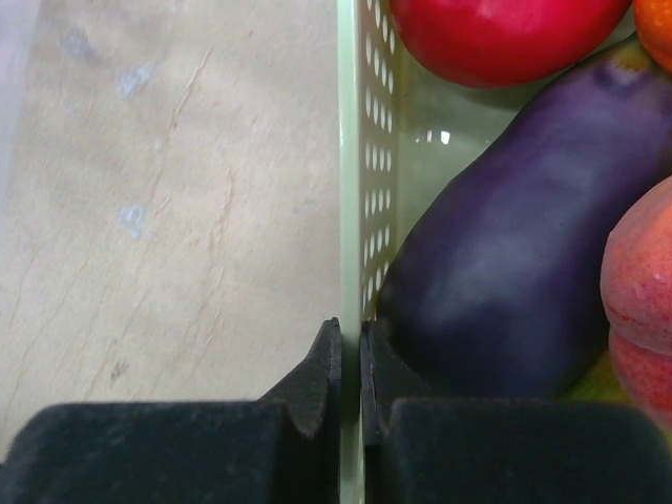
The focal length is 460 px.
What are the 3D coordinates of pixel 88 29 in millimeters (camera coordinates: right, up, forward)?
(-124, 111, 234)

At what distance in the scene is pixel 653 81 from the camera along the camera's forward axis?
127mm

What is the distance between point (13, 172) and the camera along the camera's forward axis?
0.847 ft

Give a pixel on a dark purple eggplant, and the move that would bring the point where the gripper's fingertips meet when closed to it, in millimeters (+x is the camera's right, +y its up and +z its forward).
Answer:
[524, 263], offset (48, 25, -22)

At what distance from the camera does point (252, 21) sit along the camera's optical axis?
0.696ft

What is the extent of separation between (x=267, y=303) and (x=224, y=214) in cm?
4.9

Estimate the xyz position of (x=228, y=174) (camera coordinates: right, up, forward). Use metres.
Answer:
(-0.052, 0.038, 0.226)

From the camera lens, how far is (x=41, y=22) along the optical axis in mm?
240

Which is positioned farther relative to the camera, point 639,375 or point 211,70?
point 211,70

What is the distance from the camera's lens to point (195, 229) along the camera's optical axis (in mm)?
235

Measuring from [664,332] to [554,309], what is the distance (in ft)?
0.11

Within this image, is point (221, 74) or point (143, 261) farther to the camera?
point (143, 261)

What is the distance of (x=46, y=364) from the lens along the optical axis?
0.891 feet

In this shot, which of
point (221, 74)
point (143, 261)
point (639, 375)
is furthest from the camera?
point (143, 261)

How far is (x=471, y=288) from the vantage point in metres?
0.13

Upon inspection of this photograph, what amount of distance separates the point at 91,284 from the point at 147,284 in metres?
0.04

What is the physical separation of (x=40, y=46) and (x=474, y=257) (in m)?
0.25

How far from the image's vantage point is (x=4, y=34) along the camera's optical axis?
0.25 metres
